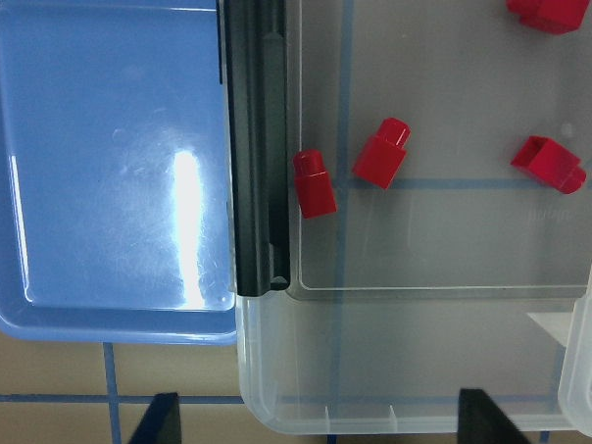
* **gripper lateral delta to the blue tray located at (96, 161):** left: 188 mm
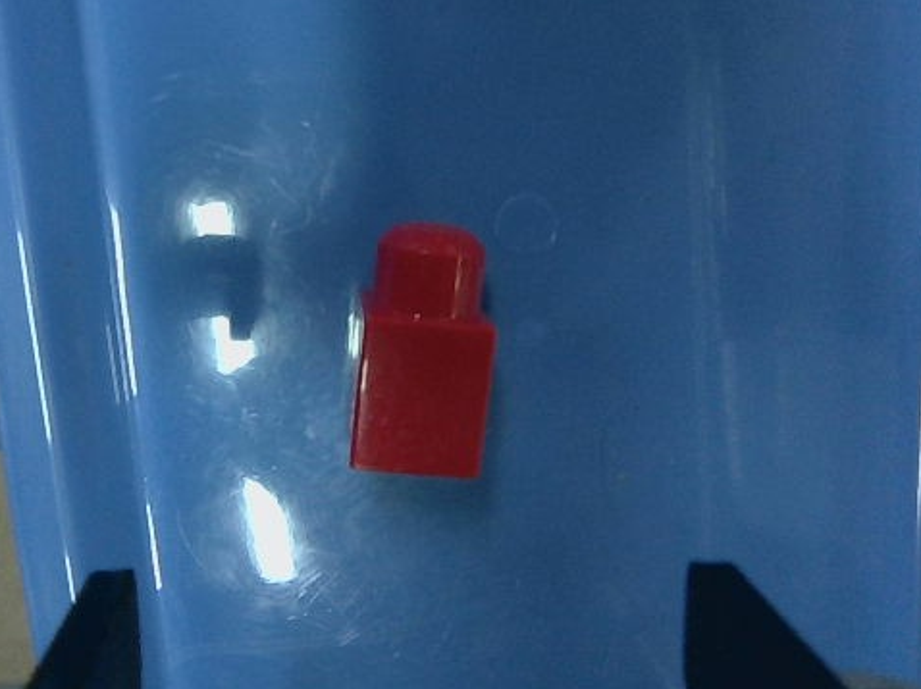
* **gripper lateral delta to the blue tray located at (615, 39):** right: 57 mm
